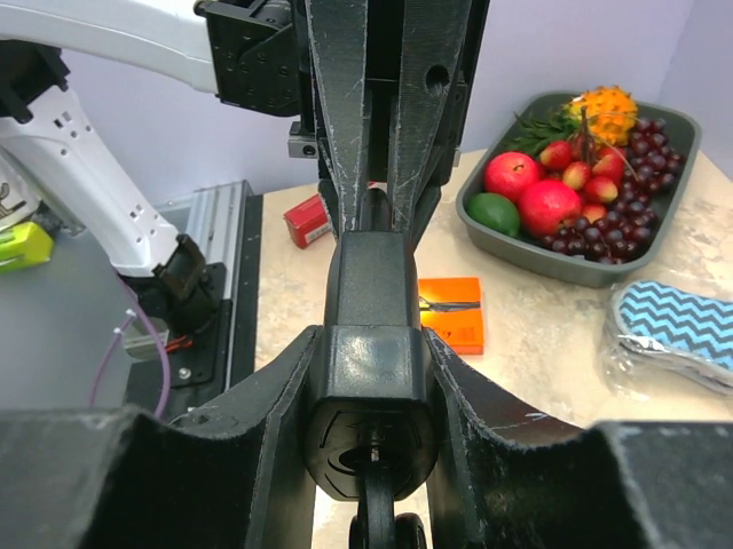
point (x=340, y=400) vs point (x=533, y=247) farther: point (x=533, y=247)
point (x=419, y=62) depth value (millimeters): 145
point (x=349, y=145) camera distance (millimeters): 151
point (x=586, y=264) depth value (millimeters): 515
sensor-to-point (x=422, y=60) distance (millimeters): 145
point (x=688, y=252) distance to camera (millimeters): 577
